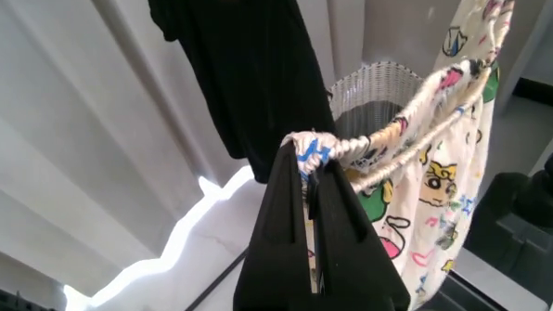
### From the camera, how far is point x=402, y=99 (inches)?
Roughly 41.2 inches from the viewpoint.

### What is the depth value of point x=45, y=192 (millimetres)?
Point x=45, y=192 sits about 709 millimetres away.

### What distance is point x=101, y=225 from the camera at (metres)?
Around 0.847 metres.

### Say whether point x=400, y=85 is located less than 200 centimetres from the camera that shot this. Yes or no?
yes

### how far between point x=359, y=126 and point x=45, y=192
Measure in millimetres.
1008 millimetres

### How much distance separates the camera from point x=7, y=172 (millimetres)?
Point x=7, y=172 sits about 639 millimetres away.

